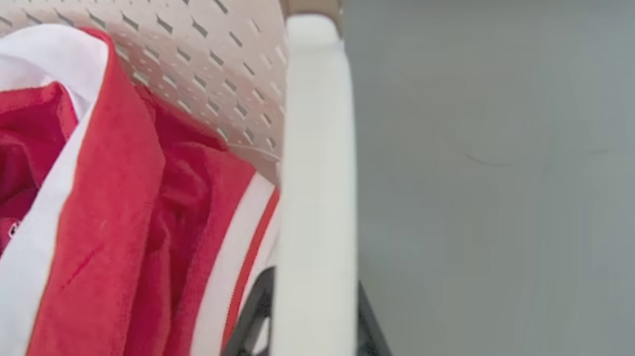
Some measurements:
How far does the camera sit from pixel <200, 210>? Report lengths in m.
Approximately 0.186 m
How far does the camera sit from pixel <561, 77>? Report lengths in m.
Approximately 0.262 m
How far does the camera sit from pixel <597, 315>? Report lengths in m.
Approximately 0.233 m
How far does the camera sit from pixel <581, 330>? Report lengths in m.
Approximately 0.233 m
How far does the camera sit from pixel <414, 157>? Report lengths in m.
Approximately 0.262 m
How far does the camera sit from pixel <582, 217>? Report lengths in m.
Approximately 0.245 m
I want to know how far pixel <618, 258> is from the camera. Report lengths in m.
Approximately 0.238 m
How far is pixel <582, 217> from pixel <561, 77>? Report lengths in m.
Approximately 0.066 m
